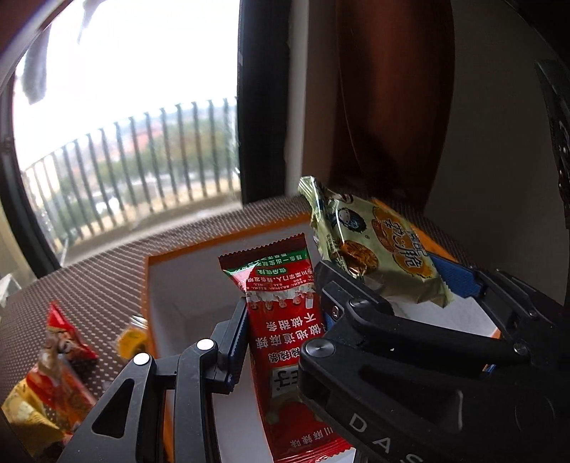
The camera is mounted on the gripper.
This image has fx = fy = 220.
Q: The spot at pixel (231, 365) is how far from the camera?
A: 69 millimeters
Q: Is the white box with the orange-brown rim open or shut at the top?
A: Open at the top
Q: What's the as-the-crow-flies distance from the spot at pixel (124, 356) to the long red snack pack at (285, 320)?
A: 227 millimeters
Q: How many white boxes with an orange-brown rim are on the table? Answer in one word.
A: One
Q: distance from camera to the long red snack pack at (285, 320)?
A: 98 millimeters
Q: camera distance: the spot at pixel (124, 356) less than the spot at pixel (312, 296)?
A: Nope
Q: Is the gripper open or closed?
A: The gripper is partly closed, with its fingers around a red snack pack.
